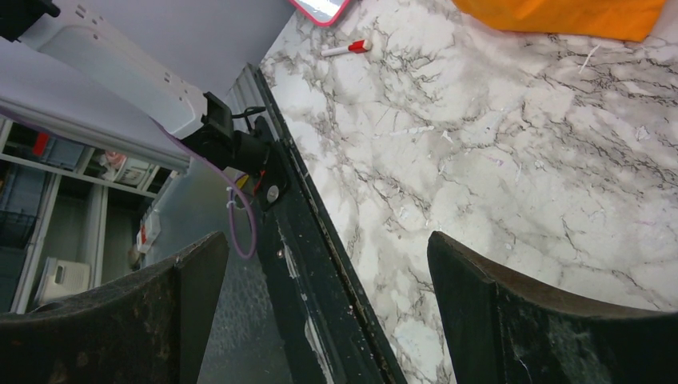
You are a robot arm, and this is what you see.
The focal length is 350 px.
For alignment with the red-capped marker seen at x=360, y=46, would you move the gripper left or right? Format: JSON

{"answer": "right"}

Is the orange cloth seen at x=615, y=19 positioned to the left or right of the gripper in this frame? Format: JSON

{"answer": "right"}

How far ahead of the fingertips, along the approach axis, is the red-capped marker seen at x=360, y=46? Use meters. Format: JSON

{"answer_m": 0.39}

